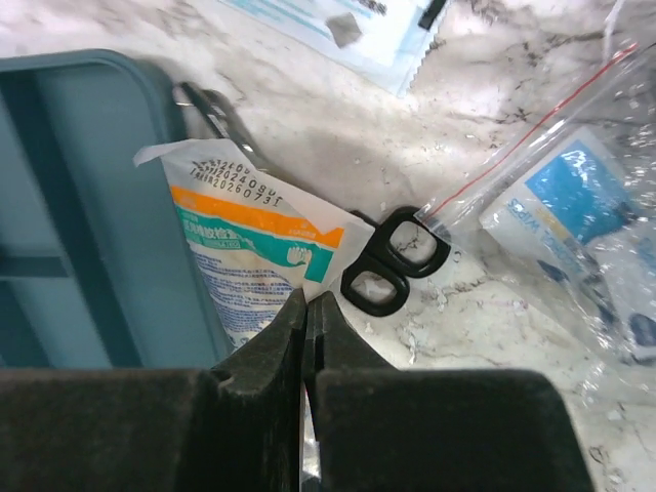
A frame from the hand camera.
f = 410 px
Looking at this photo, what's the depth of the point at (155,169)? Roughly 20.4 cm from the viewpoint.
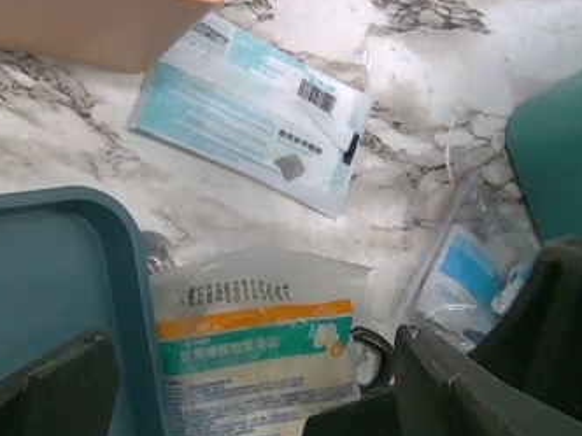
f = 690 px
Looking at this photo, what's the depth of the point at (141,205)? Roughly 27.5 cm from the viewpoint.
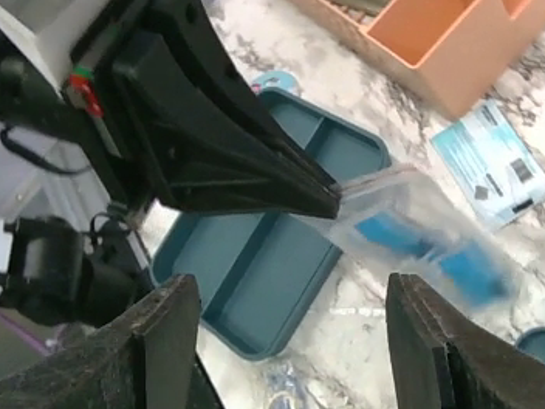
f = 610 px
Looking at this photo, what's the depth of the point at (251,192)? Roughly 29.4 cm from the viewpoint.
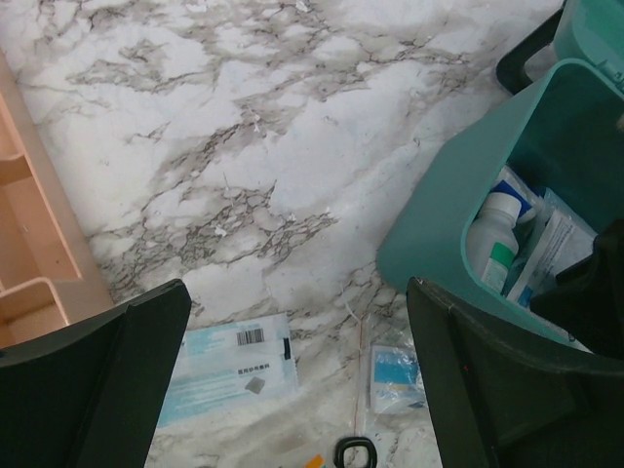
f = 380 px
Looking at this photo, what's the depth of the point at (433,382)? Roughly 12.0 cm from the viewpoint.
